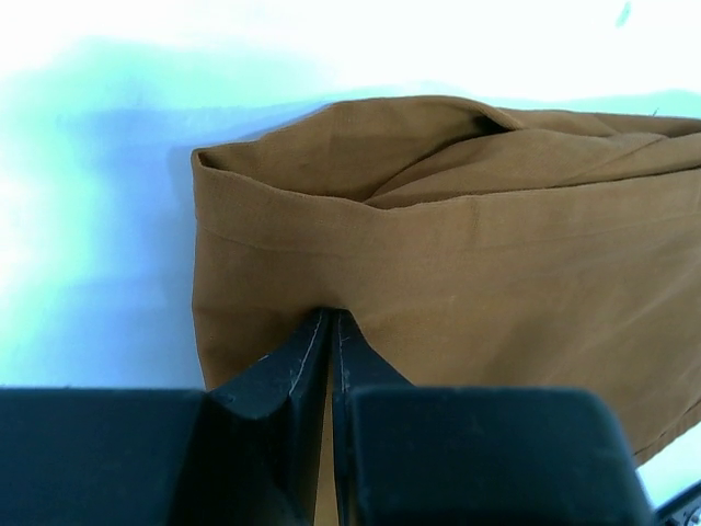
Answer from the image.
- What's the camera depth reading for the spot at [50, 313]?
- 11.6 centimeters
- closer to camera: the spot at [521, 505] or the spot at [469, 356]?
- The spot at [521, 505]
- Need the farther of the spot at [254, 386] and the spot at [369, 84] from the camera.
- The spot at [369, 84]
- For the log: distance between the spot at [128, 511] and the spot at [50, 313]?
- 10.6 centimeters
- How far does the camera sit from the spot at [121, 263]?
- 12.1 centimeters
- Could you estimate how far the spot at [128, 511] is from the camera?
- 3.3 centimeters
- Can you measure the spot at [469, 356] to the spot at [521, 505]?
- 22.9 centimeters
